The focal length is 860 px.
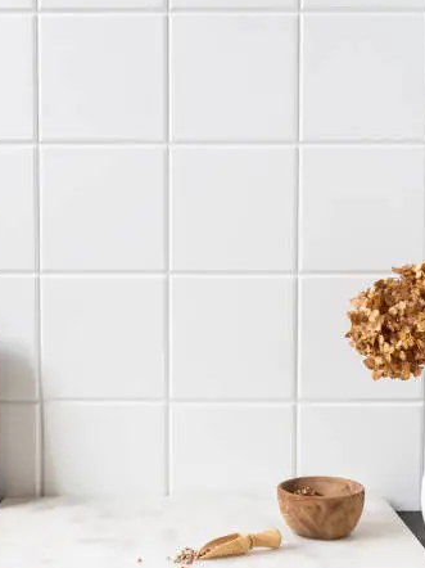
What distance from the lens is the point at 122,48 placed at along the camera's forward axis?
3.98 feet

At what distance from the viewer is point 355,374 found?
1.22 meters

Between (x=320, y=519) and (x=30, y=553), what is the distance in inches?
13.7

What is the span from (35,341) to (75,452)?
0.56 feet

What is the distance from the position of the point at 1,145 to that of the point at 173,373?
403 mm

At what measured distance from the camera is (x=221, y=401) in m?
1.22

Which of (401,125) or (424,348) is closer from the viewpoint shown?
(424,348)

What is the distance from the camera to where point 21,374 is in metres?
1.22

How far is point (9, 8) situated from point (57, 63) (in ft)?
0.33

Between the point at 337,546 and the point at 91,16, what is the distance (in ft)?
2.56

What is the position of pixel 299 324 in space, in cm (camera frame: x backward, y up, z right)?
(-122, -6, 12)

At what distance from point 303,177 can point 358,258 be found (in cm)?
14

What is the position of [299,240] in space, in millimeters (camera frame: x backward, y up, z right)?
(-1217, 60, 123)

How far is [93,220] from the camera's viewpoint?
121cm

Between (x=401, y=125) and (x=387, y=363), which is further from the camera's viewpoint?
(x=401, y=125)

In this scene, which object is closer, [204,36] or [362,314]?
[362,314]

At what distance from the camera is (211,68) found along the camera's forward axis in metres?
1.21

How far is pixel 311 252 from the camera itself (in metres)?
1.22

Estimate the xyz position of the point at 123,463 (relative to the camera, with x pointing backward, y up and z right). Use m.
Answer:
(-1.23, -0.26, -0.13)

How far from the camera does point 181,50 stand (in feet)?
3.97

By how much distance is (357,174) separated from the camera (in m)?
1.22
